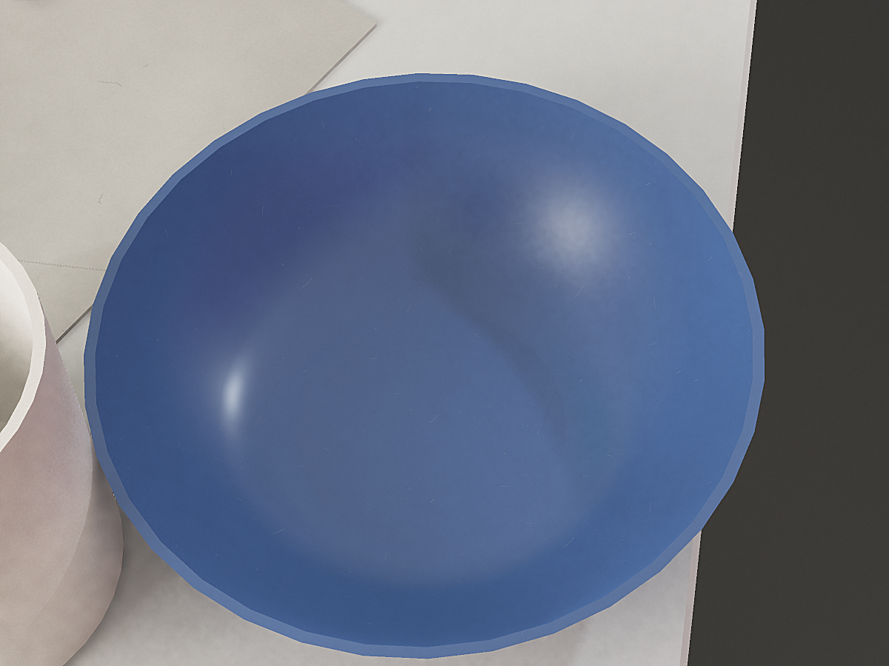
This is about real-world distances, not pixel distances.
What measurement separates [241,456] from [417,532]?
5.3 centimetres

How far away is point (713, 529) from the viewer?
1.25 metres

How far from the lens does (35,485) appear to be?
19.90 inches

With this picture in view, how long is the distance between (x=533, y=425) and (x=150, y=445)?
4.19 inches

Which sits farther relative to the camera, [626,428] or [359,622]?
[626,428]

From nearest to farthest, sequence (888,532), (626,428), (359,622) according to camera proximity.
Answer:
(359,622)
(626,428)
(888,532)

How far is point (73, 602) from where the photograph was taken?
554 millimetres

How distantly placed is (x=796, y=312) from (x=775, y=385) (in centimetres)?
5.4

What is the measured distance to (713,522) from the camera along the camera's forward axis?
4.096 feet

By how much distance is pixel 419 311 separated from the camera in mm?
620

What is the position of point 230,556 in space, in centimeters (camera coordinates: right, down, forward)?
(-5.6, 5.8, 55.9)

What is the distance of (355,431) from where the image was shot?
0.60 metres

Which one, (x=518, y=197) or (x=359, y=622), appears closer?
(x=359, y=622)

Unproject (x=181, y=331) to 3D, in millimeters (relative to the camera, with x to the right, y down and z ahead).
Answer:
(-73, -1, 595)

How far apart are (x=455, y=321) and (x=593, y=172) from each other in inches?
2.30

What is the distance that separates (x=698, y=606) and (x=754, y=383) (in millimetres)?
688

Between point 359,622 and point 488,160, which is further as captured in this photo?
point 488,160

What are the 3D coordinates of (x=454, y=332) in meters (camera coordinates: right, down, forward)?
(0.003, 0.000, 0.616)

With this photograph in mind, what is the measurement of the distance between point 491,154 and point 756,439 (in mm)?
692

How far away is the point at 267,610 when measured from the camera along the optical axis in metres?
0.54

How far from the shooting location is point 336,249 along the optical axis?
2.036ft

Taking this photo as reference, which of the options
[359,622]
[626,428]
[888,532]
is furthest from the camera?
[888,532]

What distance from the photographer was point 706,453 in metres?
0.56
